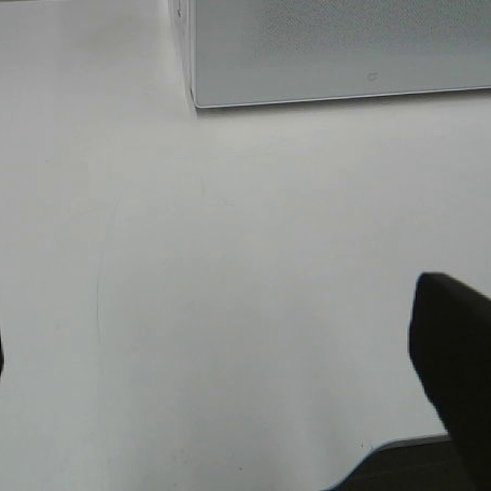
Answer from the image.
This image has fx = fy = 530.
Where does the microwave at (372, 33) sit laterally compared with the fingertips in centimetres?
15.9 cm to the right
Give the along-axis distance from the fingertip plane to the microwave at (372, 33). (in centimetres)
approximately 41.7 cm
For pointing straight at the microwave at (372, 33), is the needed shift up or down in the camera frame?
up
